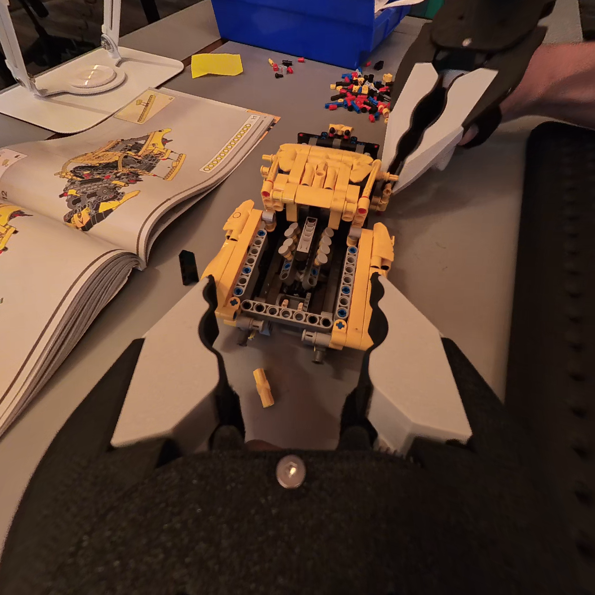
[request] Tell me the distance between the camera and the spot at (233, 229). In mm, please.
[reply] 173 millimetres.
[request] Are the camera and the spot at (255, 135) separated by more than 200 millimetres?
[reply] Yes.
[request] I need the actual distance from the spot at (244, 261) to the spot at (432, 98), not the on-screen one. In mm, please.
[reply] 212 millimetres.
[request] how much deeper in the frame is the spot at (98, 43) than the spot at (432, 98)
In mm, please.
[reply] 1689 millimetres.
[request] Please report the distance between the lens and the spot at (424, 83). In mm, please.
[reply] 206 millimetres.
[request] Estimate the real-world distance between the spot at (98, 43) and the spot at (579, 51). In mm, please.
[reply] 2975 millimetres.
